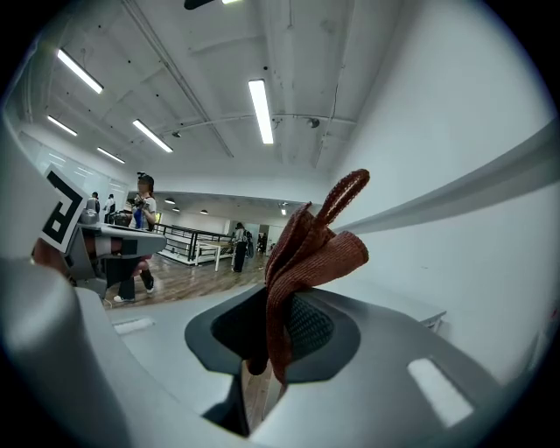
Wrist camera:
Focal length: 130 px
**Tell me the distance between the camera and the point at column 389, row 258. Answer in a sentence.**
The depth is 3.4ft.

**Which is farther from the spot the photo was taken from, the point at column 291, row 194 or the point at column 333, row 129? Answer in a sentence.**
The point at column 291, row 194 is further.

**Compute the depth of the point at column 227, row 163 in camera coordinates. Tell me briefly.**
11.0ft.

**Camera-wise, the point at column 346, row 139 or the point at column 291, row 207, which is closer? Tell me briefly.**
Should be the point at column 346, row 139.

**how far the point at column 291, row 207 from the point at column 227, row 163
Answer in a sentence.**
That's roughly 8.1ft.

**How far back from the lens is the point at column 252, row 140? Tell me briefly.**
Close to 8.8ft.

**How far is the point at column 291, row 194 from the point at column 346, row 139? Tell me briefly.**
Roughly 5.3ft.

